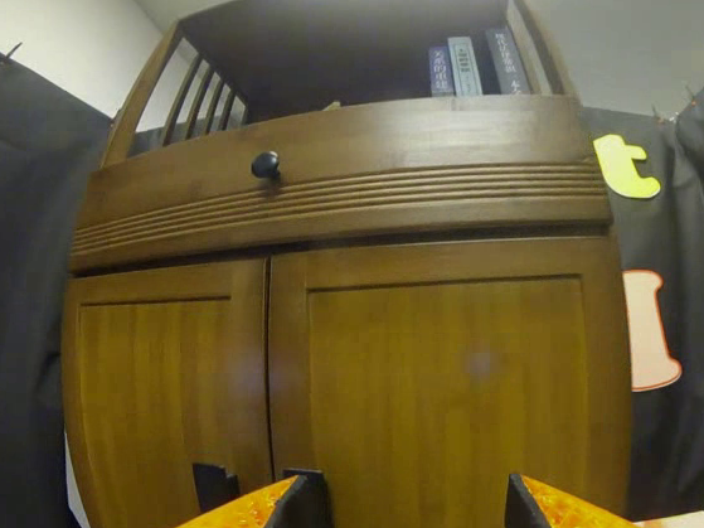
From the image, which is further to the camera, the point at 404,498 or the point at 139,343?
the point at 139,343

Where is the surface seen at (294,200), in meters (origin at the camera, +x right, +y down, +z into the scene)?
(-0.051, -0.063, 0.347)

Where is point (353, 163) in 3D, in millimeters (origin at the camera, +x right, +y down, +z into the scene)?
(-1, -101, 347)

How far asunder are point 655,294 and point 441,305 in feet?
2.676

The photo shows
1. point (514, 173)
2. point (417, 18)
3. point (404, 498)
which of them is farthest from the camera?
point (417, 18)

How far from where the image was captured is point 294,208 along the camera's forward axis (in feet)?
1.127

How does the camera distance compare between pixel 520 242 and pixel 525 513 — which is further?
pixel 520 242

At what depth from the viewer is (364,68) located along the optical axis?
2.523 ft

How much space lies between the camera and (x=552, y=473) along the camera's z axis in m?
0.225

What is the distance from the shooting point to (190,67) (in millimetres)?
689

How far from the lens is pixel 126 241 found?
0.386m

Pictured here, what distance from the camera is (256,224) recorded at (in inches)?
13.70

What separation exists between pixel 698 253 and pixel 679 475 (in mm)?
658

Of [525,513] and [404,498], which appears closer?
[525,513]

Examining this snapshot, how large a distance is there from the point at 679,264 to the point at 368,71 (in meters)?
0.914

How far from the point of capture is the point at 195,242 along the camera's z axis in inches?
14.18

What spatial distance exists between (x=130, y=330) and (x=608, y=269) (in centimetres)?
42.8

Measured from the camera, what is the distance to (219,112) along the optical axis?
2.706ft

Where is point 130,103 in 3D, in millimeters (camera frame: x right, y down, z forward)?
(-347, -286, 512)

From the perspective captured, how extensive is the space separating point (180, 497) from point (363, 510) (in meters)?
0.178

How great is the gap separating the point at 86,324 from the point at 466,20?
77.5 cm

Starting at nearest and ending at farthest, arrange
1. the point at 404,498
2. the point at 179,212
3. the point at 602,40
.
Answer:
the point at 404,498, the point at 179,212, the point at 602,40

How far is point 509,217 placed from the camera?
0.959 ft
